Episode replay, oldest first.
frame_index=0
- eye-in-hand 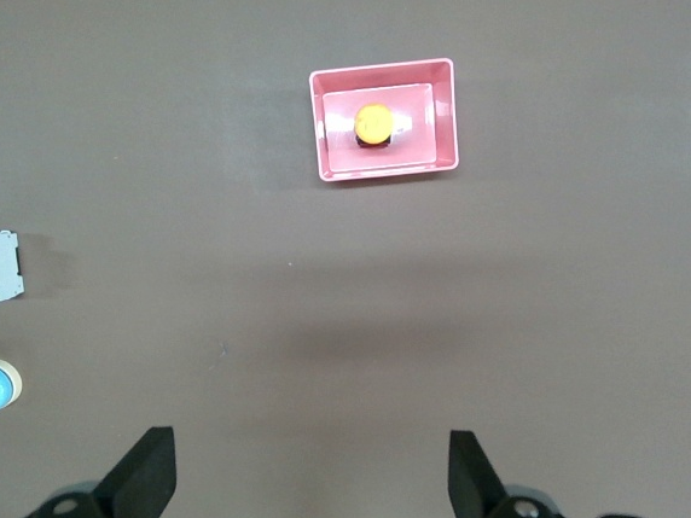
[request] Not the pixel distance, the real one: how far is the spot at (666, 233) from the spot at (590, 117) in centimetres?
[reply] Measured in 3D, the distance from the spot at (666, 233) to the spot at (590, 117) is 17.3cm.
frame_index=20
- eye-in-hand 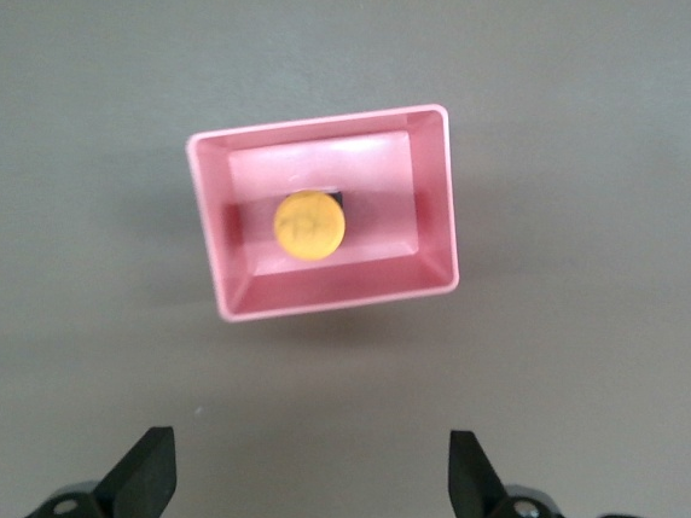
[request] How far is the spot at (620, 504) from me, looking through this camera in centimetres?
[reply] The range from the camera to the spot at (620, 504) is 41.7cm.
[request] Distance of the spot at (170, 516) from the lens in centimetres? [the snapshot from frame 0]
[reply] Along the camera's viewing axis, the spot at (170, 516) is 62.2cm out.
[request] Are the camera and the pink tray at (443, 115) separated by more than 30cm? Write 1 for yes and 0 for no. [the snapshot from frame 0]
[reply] 1
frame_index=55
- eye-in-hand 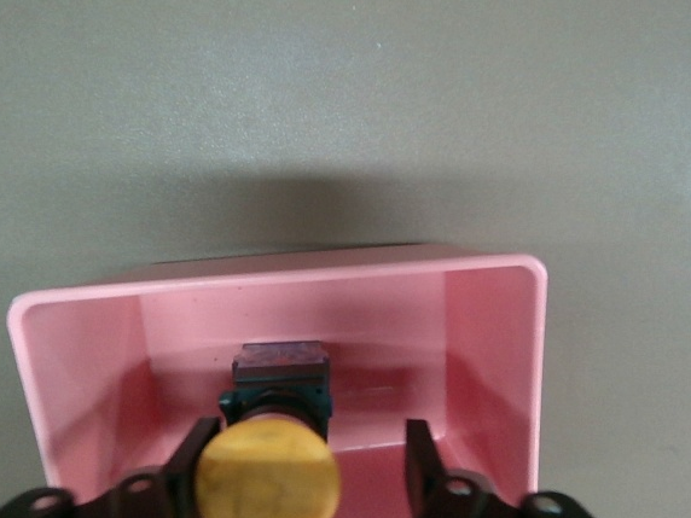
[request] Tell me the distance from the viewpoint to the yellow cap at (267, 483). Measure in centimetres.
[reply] The depth at the yellow cap at (267, 483) is 12.1cm.
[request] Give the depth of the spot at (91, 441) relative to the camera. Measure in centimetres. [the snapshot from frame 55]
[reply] The spot at (91, 441) appears at a camera distance of 14.5cm.
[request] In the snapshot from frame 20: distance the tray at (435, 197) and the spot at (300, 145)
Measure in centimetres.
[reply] The distance separating the tray at (435, 197) and the spot at (300, 145) is roughly 10.2cm.
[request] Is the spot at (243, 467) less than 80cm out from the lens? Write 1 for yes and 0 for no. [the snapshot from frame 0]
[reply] 1
